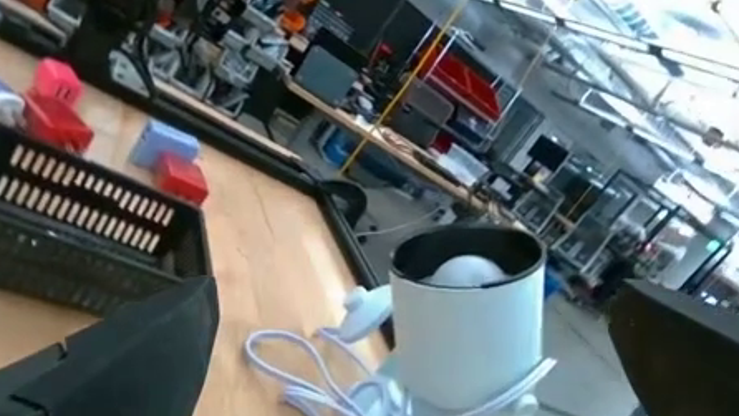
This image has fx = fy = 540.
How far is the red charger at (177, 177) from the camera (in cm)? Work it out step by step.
Physical span ≈ 5.6 cm
Edge pixels: (156, 168), (208, 190)
Span in pixels = √((208 - 156)² + (190 - 168)²) = 56 px
Depth = focal length × physical span / span in pixels = 540 × 5.6 / 56 = 54.0 cm
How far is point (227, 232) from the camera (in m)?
0.555
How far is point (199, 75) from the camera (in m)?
2.166
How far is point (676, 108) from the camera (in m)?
4.208
